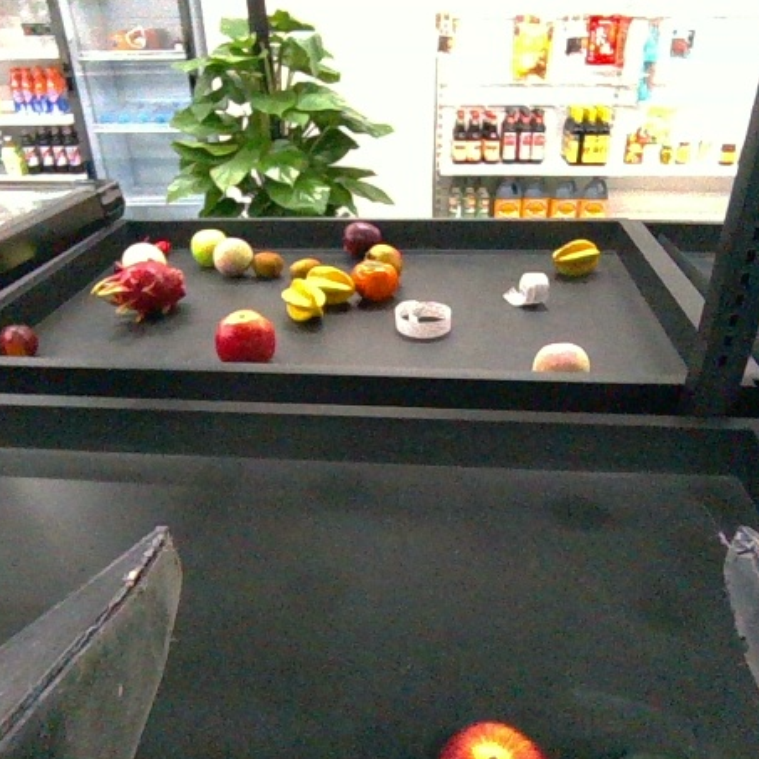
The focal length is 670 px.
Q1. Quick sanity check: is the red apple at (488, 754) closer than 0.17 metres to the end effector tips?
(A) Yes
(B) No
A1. B

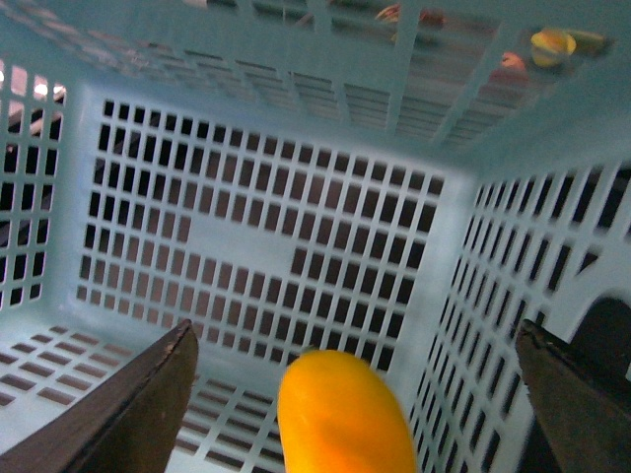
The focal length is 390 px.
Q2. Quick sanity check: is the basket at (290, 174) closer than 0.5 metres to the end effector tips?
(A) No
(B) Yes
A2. B

